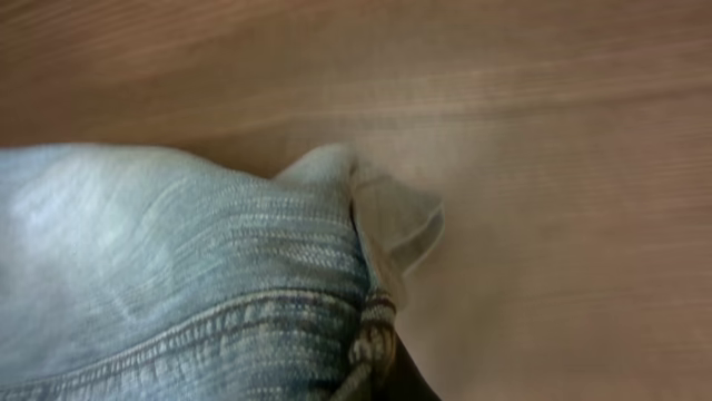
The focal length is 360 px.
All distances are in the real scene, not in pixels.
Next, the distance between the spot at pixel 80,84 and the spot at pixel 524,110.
38.4 cm
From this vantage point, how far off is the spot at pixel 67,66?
33.0 cm
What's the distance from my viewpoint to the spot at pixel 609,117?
25.6 cm
